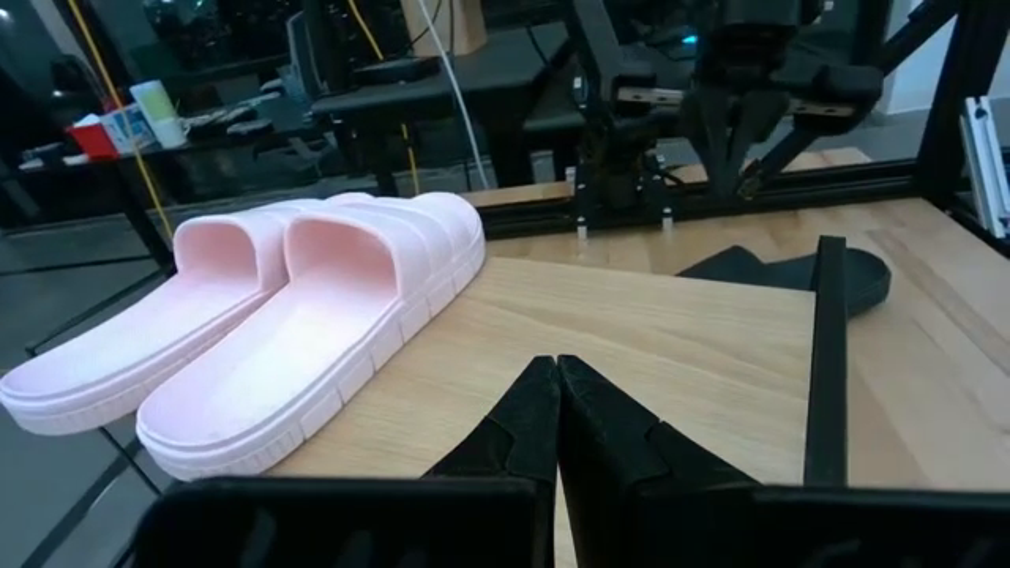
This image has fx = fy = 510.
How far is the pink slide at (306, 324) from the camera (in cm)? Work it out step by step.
Real size ≈ 21.7 cm
Edges: (162, 467), (439, 194)
Size in the image = √((439 - 162)² + (467 - 194)²) = 389 px
Distance = focal length · real size / size in the image = 510 · 21.7 / 389 = 28.4 cm
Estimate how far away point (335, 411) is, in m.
0.25
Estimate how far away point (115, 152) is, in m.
2.07
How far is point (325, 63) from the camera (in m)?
1.03
